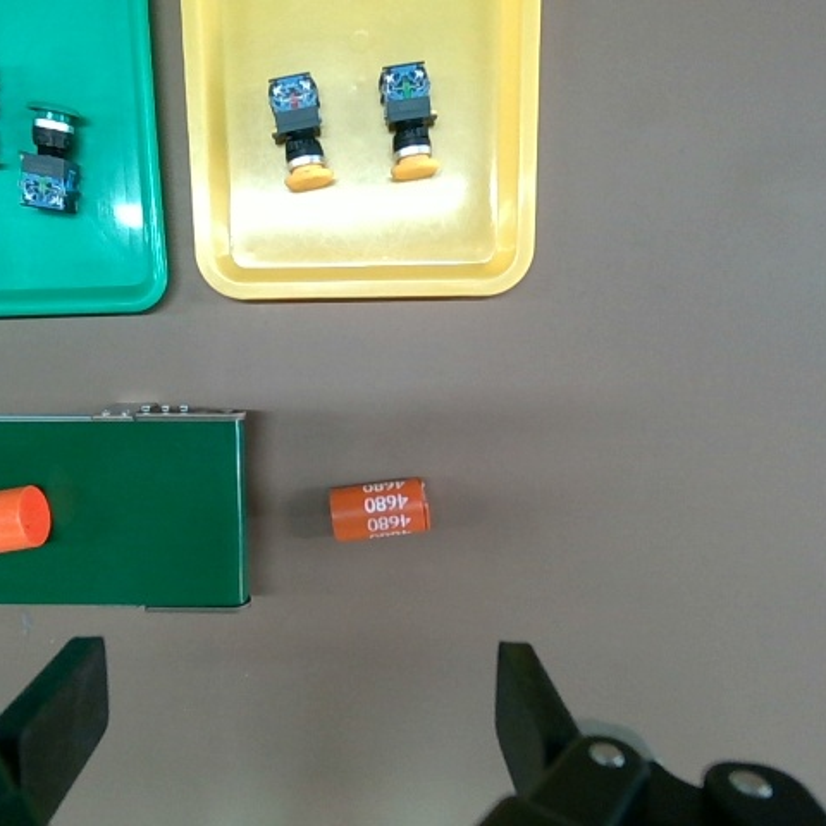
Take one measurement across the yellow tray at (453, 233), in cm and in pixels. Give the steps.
Physical size ≈ 26.7 cm
Edge pixels: (191, 149), (536, 149)
Size in the image = 536 - 191 = 345 px
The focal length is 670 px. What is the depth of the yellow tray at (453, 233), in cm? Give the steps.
Depth = focal length * physical size / size in the image = 670 * 26.7 / 345 = 51.9 cm
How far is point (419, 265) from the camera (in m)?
0.546
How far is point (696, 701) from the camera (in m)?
0.615
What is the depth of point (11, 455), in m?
0.507
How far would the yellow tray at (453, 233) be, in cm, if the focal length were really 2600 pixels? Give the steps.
Depth = focal length * physical size / size in the image = 2600 * 26.7 / 345 = 201.2 cm
